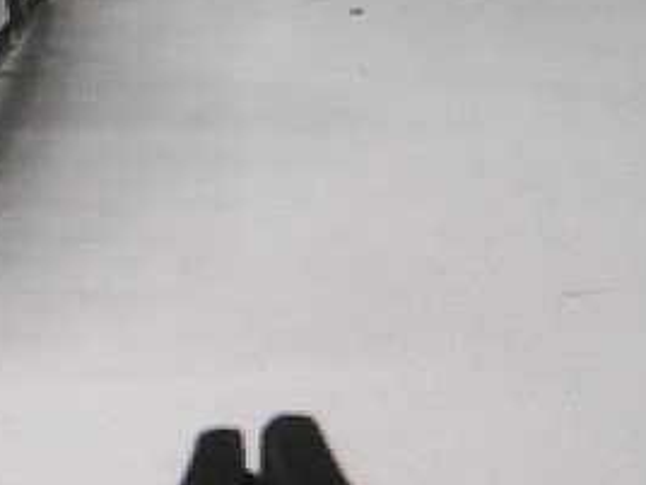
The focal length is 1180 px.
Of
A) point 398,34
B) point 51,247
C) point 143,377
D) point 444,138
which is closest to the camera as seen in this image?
point 143,377

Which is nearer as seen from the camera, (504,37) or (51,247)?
(51,247)

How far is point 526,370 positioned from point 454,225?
91 millimetres

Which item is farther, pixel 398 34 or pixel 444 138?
pixel 398 34

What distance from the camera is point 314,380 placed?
1.322 ft

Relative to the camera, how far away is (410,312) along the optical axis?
436 millimetres

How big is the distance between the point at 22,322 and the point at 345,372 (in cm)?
11.8

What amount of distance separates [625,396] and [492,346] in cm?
4.7

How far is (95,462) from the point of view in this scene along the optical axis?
14.48 inches

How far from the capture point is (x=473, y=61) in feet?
2.033

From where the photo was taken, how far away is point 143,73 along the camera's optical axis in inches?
23.59

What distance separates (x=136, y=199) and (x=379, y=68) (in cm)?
17.1

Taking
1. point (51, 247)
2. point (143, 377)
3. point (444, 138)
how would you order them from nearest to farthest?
point (143, 377), point (51, 247), point (444, 138)

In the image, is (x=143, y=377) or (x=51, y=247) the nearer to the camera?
(x=143, y=377)

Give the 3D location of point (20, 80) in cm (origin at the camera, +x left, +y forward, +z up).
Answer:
(15.2, 58.7, 8.1)

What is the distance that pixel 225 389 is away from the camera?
39.8 centimetres

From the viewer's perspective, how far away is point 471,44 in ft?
2.089

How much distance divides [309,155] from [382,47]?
124 mm

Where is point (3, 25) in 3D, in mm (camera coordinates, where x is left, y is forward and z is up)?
(163, 594, 111)

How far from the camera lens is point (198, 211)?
19.32 inches

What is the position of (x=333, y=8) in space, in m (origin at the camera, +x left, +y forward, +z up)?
(-0.006, 0.673, 0.133)

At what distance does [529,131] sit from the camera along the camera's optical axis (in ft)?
1.831

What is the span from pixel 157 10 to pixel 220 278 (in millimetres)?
263
